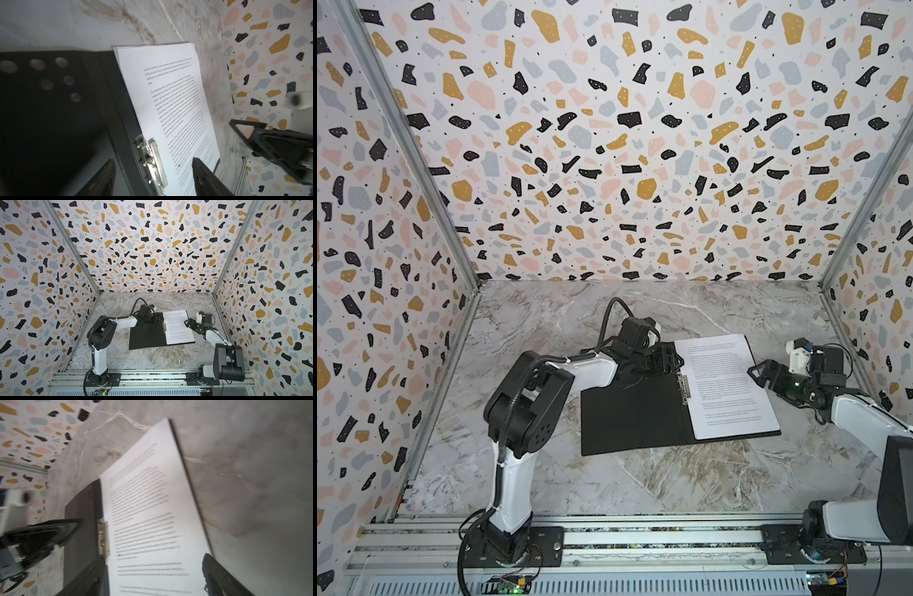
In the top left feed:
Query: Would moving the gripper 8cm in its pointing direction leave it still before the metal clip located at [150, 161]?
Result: no
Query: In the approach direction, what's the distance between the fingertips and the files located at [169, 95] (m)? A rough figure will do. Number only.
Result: 0.12
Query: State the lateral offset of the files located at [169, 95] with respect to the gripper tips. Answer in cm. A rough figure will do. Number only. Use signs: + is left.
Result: -3
